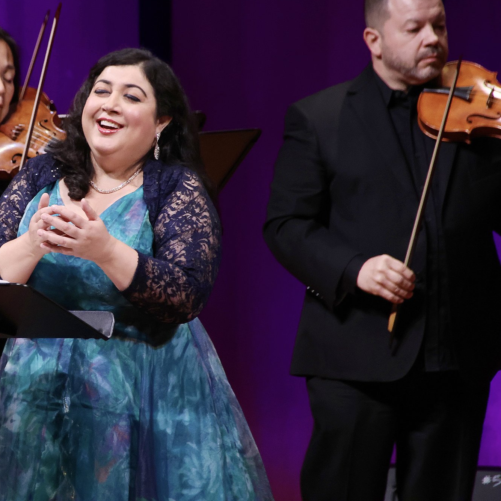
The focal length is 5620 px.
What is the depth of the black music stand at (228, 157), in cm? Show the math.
Edge pixels: (216, 131), (216, 196)
Real size ≈ 14.5 cm
Size in the image = 196 - 131 = 65 px
Distance from the camera = focal length · real size / size in the image = 5620 · 14.5 / 65 = 1253.7 cm
